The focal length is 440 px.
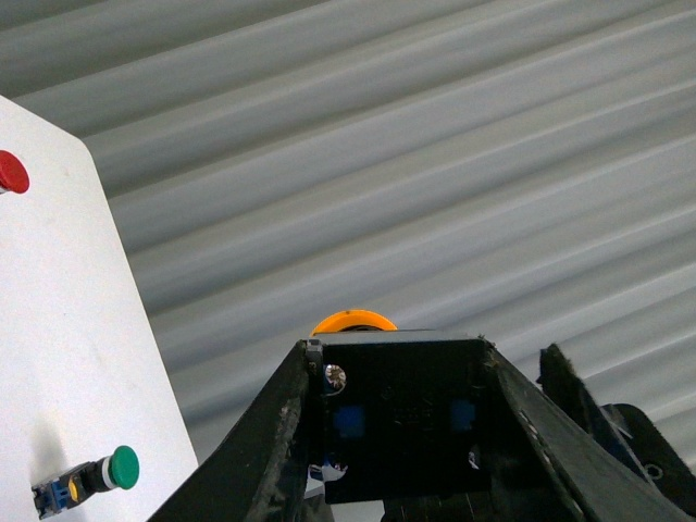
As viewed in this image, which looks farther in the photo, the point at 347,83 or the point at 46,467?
the point at 347,83

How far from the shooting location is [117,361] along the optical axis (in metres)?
0.611

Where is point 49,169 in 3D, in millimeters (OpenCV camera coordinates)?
(-466, -154, 672)

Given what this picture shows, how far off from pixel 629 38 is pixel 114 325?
48.96 inches

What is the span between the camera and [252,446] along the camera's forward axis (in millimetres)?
67

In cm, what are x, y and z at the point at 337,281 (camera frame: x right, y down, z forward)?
(-2.2, 2.9, 93.7)

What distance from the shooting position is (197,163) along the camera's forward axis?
2.987 ft

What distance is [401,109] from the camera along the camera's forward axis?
3.119 ft

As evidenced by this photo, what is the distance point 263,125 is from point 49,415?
0.705m

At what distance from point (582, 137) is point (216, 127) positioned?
82.6 centimetres

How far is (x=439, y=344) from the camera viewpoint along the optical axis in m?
0.088

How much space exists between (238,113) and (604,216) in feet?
2.808

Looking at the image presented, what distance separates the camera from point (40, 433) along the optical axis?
15.34 inches

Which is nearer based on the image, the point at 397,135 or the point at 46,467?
the point at 46,467

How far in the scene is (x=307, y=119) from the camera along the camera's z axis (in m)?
0.957

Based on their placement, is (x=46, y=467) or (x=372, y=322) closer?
(x=372, y=322)

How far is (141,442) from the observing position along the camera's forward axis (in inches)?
22.27

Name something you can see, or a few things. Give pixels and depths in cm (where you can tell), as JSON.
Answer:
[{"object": "grey corrugated wall", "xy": [435, 163], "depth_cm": 96.0}, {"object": "red cap", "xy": [9, 173]}, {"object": "yellow cap", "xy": [353, 322]}, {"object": "green-capped switch", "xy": [103, 473], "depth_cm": 35.0}]
